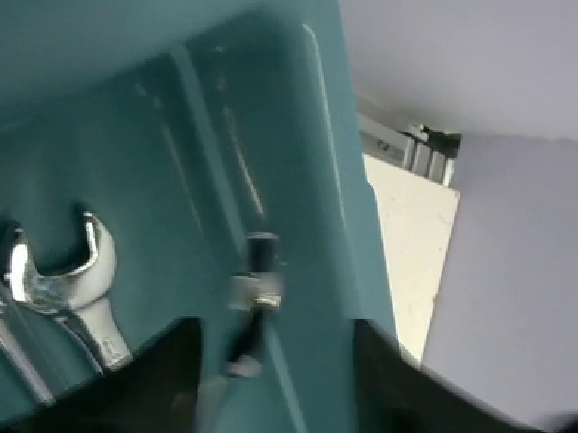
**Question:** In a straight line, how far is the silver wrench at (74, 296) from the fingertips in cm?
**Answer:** Approximately 9 centimetres

